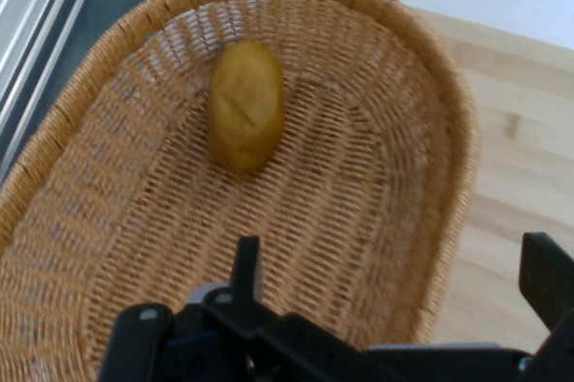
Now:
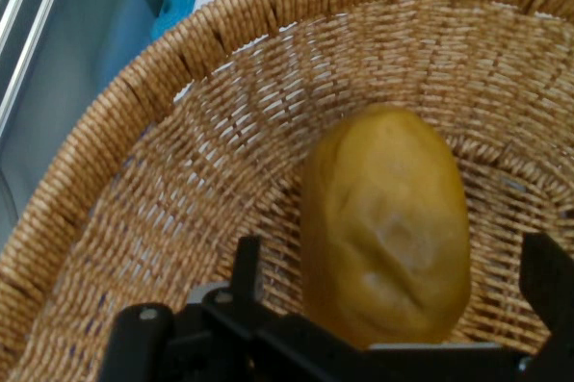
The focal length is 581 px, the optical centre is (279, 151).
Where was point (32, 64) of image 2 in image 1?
[64, 53]
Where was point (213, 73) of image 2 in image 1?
[165, 28]
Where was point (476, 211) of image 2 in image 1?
[306, 107]
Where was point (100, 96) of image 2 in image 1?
[106, 31]
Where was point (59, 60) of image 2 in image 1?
[80, 60]
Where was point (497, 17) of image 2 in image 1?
[310, 3]
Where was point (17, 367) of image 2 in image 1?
[60, 157]
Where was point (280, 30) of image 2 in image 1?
[200, 7]
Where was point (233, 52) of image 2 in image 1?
[175, 17]
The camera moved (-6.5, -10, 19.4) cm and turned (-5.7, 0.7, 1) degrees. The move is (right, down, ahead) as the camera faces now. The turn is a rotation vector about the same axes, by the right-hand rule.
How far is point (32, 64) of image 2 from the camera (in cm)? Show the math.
In image 1: (64, 53)
Lens distortion: small
Without the rotation = (64, 53) rotated by (5.7, -0.7, -1) degrees = (49, -4)
Shift in y = -4 - 64 = -68 px
Pixels from centre = -4 - 151 = -155 px
Depth = (focal length * move down - pixels from centre * move ahead) / shift = (581 * (-10) - (-155) * 19.4) / (-68) = (-5810 - (-3007)) / (-68) = -2803 / (-68) = 41.2 cm
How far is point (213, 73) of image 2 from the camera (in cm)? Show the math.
In image 1: (165, 28)
Lens distortion: small
Without the rotation = (165, 28) rotated by (5.7, -0.7, -1) degrees = (152, -32)
Shift in y = -32 - 73 = -105 px
Pixels from centre = -32 - 151 = -183 px
Depth = (focal length * move down - pixels from centre * move ahead) / shift = (581 * (-10) - (-183) * 19.4) / (-105) = (-5810 - (-3550.2)) / (-105) = -2259.8 / (-105) = 21.5 cm
